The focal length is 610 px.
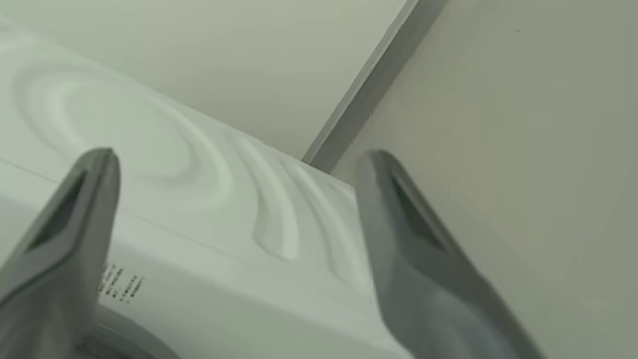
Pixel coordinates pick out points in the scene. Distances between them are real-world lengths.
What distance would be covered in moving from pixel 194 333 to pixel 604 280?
0.388 metres

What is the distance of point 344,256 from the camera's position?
2.226 feet

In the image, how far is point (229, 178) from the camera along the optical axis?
674mm

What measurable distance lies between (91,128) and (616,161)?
1.746 ft

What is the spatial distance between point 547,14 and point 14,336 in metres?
0.882

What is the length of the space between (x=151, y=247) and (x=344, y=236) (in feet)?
0.986

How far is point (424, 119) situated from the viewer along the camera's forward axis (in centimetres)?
98.8

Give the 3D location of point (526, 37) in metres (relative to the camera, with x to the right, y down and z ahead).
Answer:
(0.279, -0.194, 0.865)

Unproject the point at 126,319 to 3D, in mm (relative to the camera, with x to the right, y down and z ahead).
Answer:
(-150, 110, 472)

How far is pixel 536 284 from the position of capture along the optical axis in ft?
2.265

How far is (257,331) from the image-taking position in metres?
0.513

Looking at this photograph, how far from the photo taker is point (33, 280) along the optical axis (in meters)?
0.076

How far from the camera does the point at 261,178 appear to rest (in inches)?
28.85

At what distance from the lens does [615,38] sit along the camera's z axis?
737 mm

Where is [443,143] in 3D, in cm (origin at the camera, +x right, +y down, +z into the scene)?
(17.7, -5.4, 92.6)

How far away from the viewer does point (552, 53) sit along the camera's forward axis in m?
0.814
